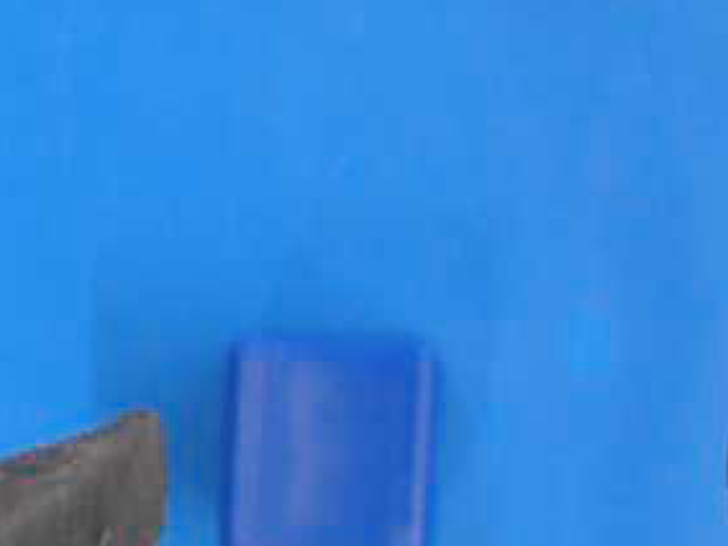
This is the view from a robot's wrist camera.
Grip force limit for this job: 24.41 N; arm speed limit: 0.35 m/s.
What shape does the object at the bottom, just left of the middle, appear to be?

It looks roughly rectangular, with slightly rounded corners.

What's the range from the camera to the spot at [390, 170] in mm? Format: JSON

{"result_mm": 342}

Guess how far the spot at [188, 1] is from the lens. Give it in mm. Format: JSON

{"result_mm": 341}

What's the distance between the spot at [103, 360] and the spot at pixel [329, 452] in mm? Format: JSON

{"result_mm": 65}

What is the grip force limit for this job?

The grip force limit is 24.41 N.

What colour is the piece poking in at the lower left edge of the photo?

It is a dark brownish grey.

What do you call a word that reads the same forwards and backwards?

A palindrome

What depth does the camera see the spot at pixel [329, 452] at in mm? Format: JSON

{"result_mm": 299}

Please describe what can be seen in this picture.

A blurry close-up shows a dark blue object on a brighter blue surface, with what looks like a grey gripper finger at the lower left.

